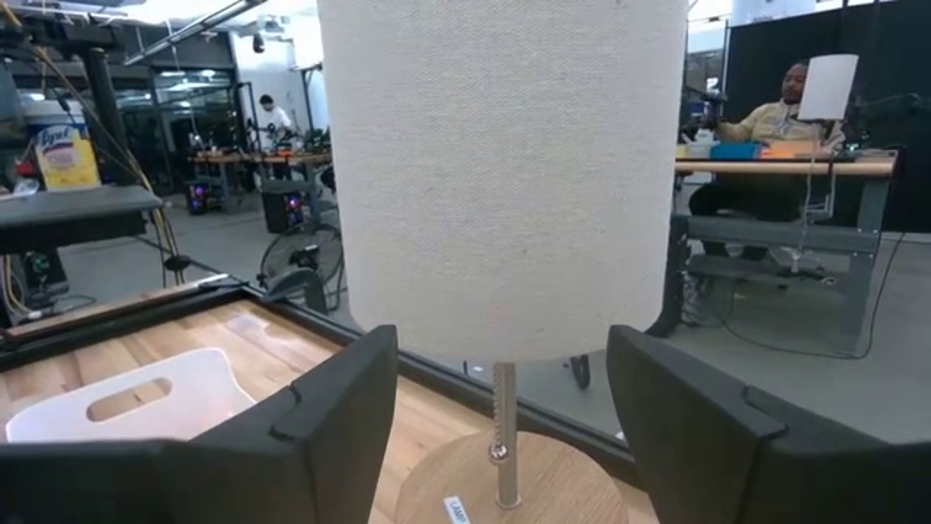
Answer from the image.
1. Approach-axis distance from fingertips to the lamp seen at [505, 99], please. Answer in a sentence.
In the pointing direction, the distance still to close between the jaws and the lamp seen at [505, 99] is 3.4 inches.
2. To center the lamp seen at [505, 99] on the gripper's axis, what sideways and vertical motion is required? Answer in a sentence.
In the gripper frame, pointing the fingers straight at the lamp seen at [505, 99] calls for a shift of 0.2 inches right and 2.0 inches up.
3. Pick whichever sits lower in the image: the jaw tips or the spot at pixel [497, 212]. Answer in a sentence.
The jaw tips are lower in the image.
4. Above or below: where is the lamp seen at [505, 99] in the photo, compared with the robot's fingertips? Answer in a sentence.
In the photo, the lamp seen at [505, 99] is above the robot's fingertips.
